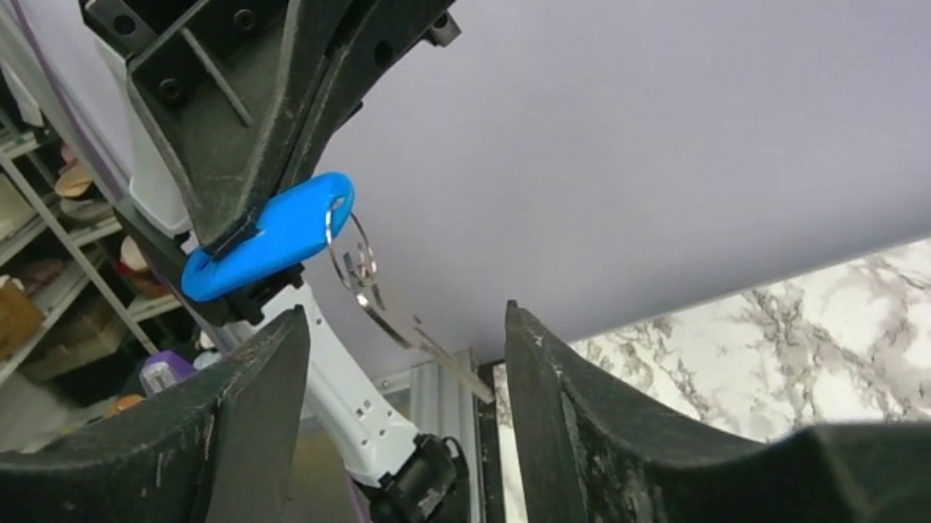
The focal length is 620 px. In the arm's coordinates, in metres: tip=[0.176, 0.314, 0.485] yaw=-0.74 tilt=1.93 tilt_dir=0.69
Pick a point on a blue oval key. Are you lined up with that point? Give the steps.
Blue oval key: pixel (292, 221)
Going straight down, the gripper lands at: (405, 321)
Offset right in the picture ≈ -0.012 m
Offset up in the picture ≈ -0.005 m (as if seen from straight overhead; perspective puts the point's pixel above the landing spot)
Picture right, in the arm's axes = (cos(yaw), sin(yaw)) = (cos(-0.74), sin(-0.74)) = (0.738, -0.674)
Picture up, in the arm's axes = (-sin(yaw), cos(yaw)) = (0.674, 0.738)
Move = offset right * picture right + offset up * picture up = -0.012 * (0.738, -0.674) + (-0.005) * (0.674, 0.738) = (-0.012, 0.004) m
Goal = tip + move = (0.176, 0.314) + (-0.012, 0.004) = (0.164, 0.318) m
Distance to move = sqrt((-0.012)^2 + 0.004^2) = 0.013 m
Lined up (within 0.02 m)? 0.013 < 0.02, so yes
